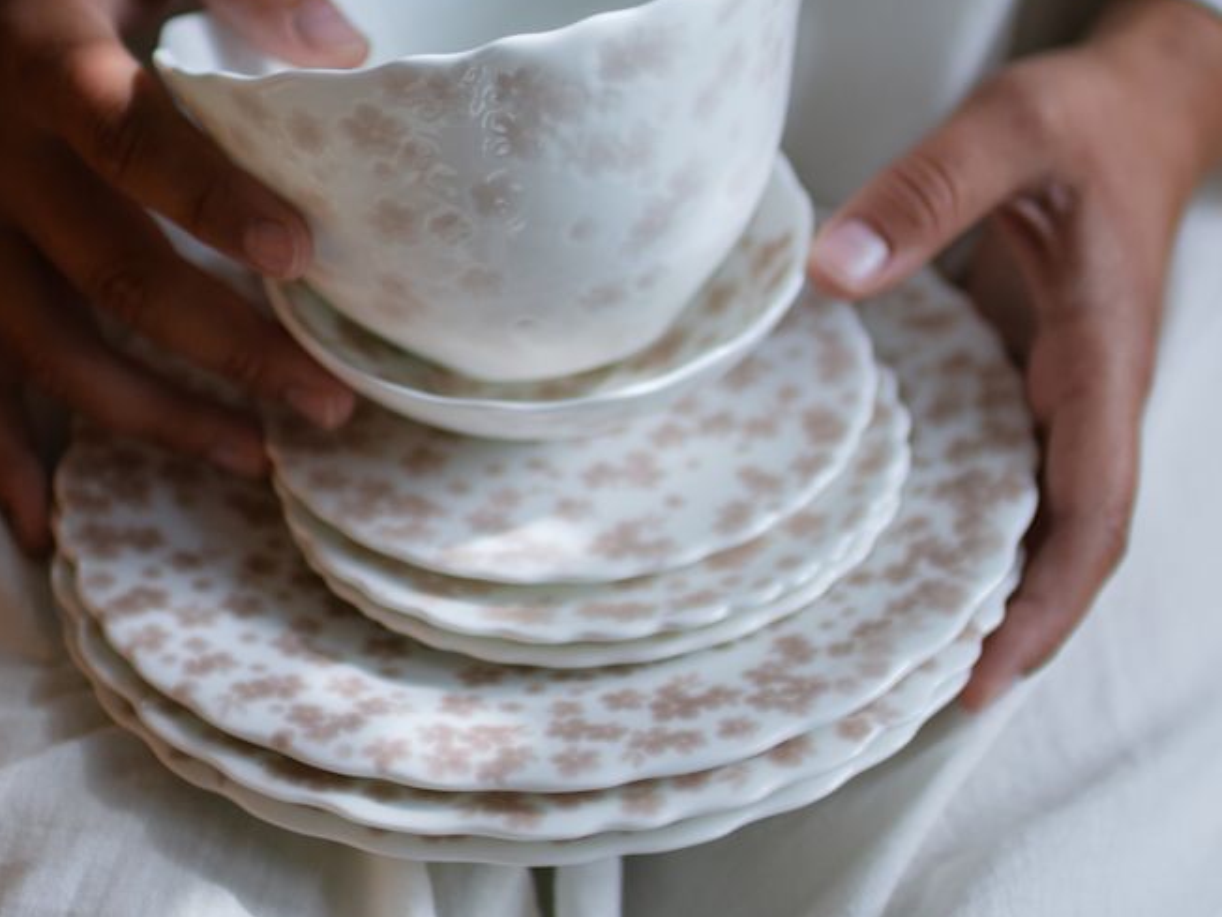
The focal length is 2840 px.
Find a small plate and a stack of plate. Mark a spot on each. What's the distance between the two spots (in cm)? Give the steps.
Small plate: at (640, 601), depth ≈ 59.5 cm
Stack of plate: at (574, 578), depth ≈ 59.5 cm
Offset across the image ≈ 1.5 cm
Depth offset = 59.5 - 59.5 = 0.0 cm
Total distance = √(offset across the image² + depth offset²) = √(1.5² + 0.0²) = 1.5 cm
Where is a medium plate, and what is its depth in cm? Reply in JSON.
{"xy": [608, 475], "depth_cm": 63.1}
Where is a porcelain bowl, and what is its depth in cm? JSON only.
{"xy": [525, 119], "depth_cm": 56.6}
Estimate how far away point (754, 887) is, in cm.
60.7
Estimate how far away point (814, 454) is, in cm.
62.6
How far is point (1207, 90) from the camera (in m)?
0.713
